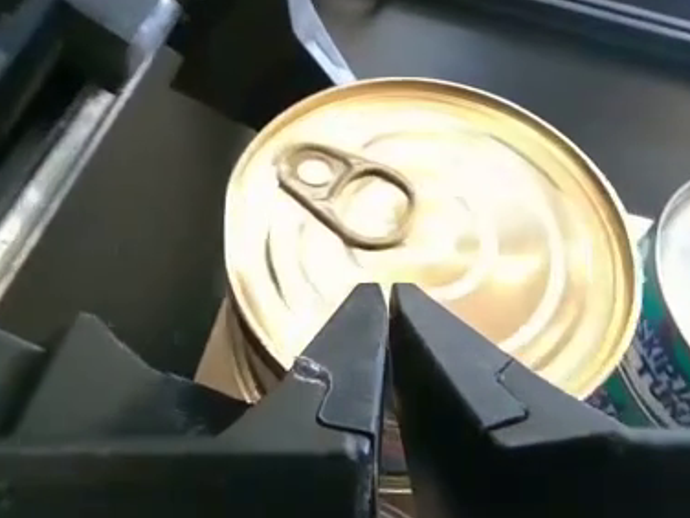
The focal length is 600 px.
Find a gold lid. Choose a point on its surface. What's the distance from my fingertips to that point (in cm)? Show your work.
Where the fingertips would meet: at (397, 315), depth ≈ 10.9 cm
Gold lid: at (406, 180), depth ≈ 13.2 cm
Forward = object depth - fingertip depth = 13.2 - 10.9 = 2.3 cm
Right of the fingertips ≈ 0.4 cm
Down from the fingertips ≈ -2.6 cm
Total distance = √(forward² + right² + down²) = √(2.3² + 0.4² + (-2.6)²) = 3.5 cm
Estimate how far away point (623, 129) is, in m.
0.34
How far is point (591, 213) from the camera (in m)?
0.13
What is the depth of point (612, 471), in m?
0.04
